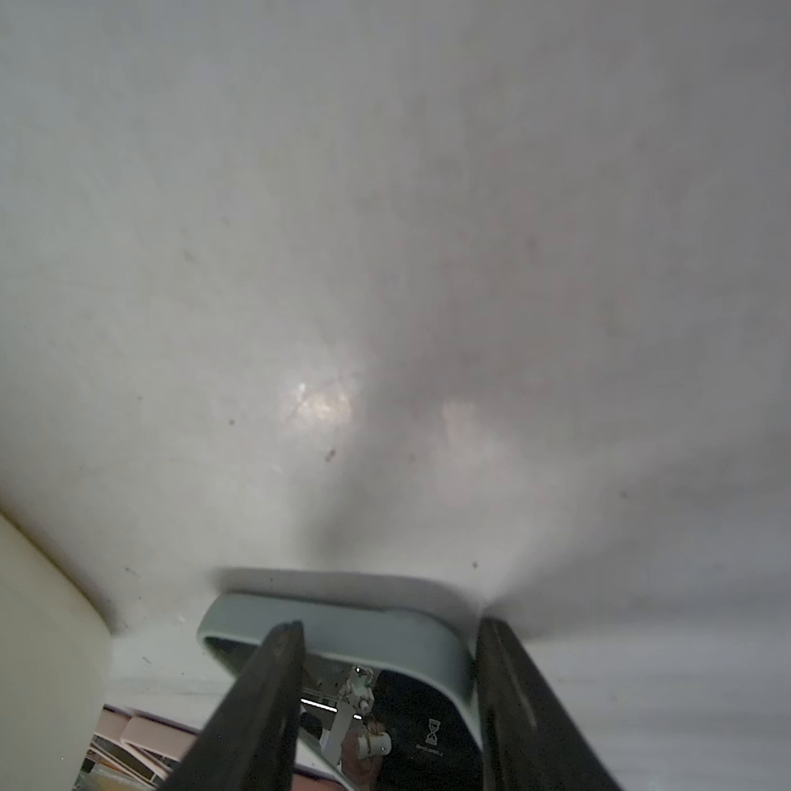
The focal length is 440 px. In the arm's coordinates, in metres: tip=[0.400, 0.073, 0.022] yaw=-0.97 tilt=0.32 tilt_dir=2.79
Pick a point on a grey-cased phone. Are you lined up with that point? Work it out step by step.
Grey-cased phone: pixel (342, 617)
Going straight down, the gripper lands at: (393, 648)
Error right in the picture ≈ -0.013 m
Error up in the picture ≈ -0.003 m
Picture right, in the arm's axes = (cos(yaw), sin(yaw)) = (cos(-0.97), sin(-0.97)) = (0.565, -0.825)
Picture up, in the arm's axes = (-sin(yaw), cos(yaw)) = (0.825, 0.565)
Move = error right * picture right + error up * picture up = -0.013 * (0.565, -0.825) + (-0.003) * (0.825, 0.565) = (-0.010, 0.009) m
New position = tip + move = (0.400, 0.073) + (-0.010, 0.009) = (0.390, 0.082) m
Distance to move = sqrt((-0.010)^2 + 0.009^2) = 0.013 m
Lined up (within 0.02 m)? 0.013 < 0.02, so yes
